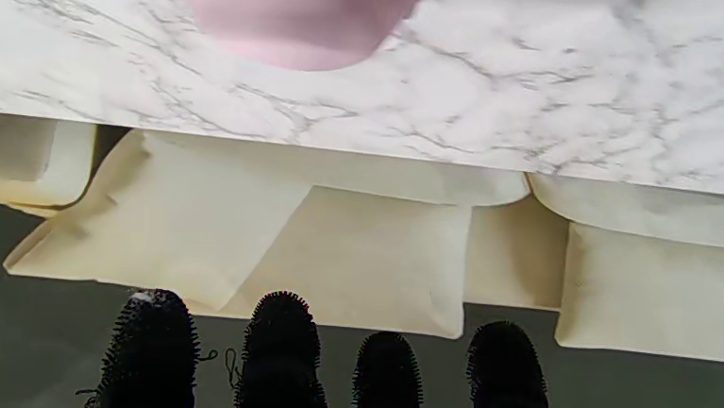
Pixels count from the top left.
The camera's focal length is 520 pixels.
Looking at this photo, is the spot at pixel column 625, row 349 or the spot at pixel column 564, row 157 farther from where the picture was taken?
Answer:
spot at pixel column 625, row 349
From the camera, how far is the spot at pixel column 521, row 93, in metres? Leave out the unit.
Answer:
0.289
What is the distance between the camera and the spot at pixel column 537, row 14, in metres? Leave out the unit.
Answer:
0.207
